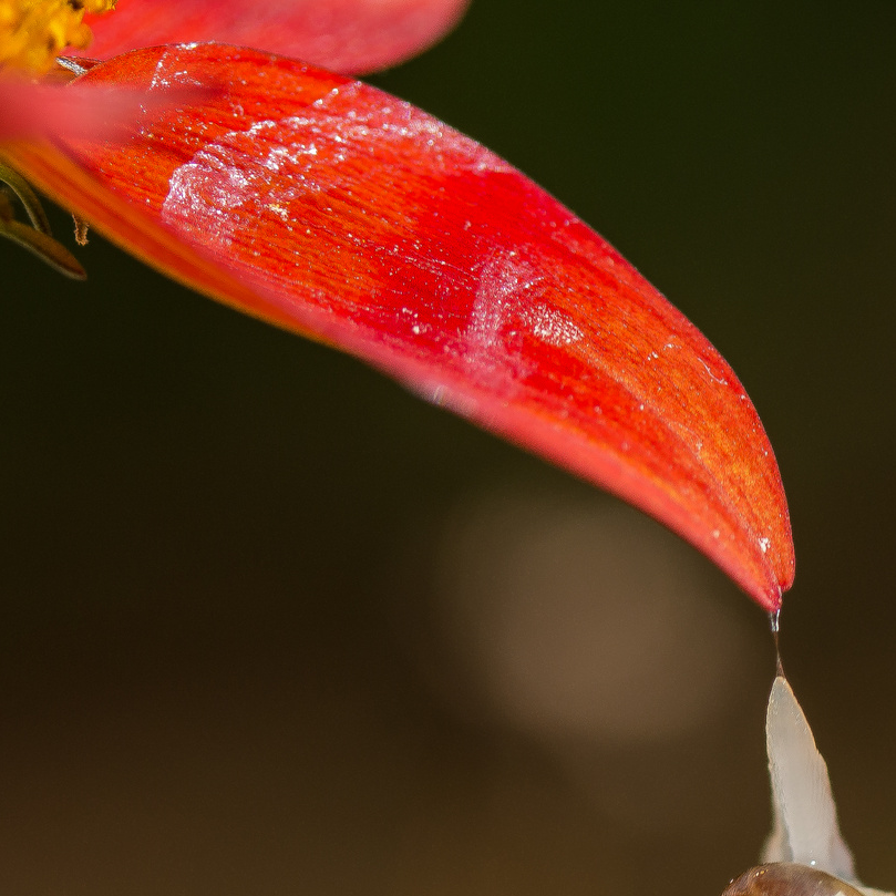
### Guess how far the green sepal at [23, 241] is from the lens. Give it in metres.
about 0.098 m

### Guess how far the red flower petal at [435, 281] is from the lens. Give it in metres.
about 0.095 m

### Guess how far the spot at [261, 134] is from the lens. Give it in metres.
about 0.102 m

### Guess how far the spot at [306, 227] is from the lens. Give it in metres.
about 0.099 m

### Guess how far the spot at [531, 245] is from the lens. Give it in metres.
about 0.097 m

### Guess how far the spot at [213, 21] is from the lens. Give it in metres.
about 0.109 m

